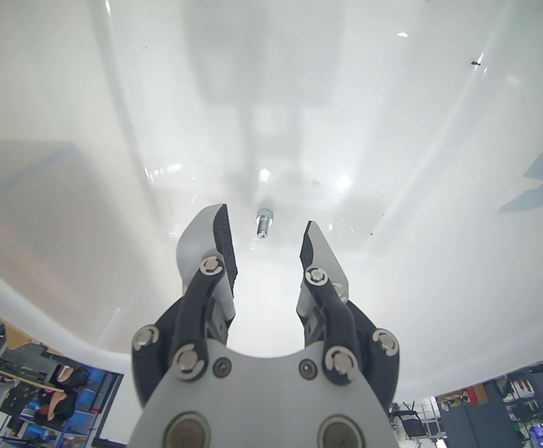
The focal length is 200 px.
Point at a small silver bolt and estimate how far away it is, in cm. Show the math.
Location: (264, 222)
Edge pixels: (261, 239), (266, 208)
Size in the image = √((266 − 261)² + (239 − 208)²) = 31 px
Real size ≈ 2.3 cm
Depth = focal length × real size / size in the image = 200 × 2.3 / 31 = 14.8 cm
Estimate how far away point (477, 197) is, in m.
0.102
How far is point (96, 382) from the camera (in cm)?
362.5
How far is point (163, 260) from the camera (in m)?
0.201
